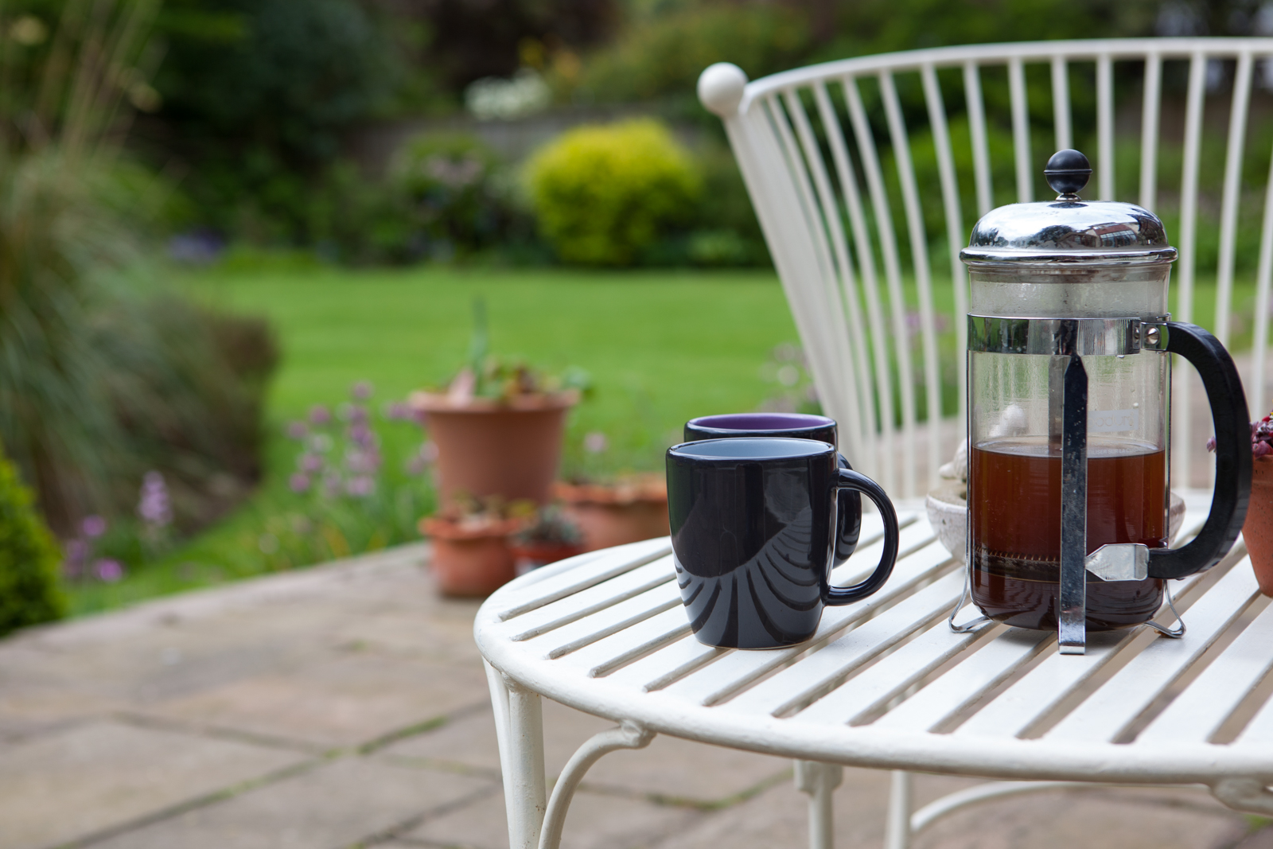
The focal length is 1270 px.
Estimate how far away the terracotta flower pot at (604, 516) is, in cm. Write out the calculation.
Opposite edges: (554, 496), (666, 485)
True size ≈ 27.5 cm
Size in the image = √((666 - 554)² + (496 - 485)²) = 113 px
Depth = focal length × true size / size in the image = 1270 × 27.5 / 113 = 309.1 cm
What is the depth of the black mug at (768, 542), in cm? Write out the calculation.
Opposite edges: (672, 542), (898, 542)
True size ≈ 13.6 cm
Size in the image = 898 - 672 = 226 px
Depth = focal length × true size / size in the image = 1270 × 13.6 / 226 = 76.4 cm
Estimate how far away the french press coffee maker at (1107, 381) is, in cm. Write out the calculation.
Opposite edges: (1082, 152), (1063, 653)
True size ≈ 29.4 cm
Size in the image = √((1082 - 1063)² + (653 - 152)²) = 501 px
Depth = focal length × true size / size in the image = 1270 × 29.4 / 501 = 74.5 cm
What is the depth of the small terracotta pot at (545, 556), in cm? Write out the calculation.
Opposite edges: (515, 570), (580, 547)
True size ≈ 15.9 cm
Size in the image = √((580 - 515)² + (570 - 547)²) = 69 px
Depth = focal length × true size / size in the image = 1270 × 15.9 / 69 = 292.7 cm
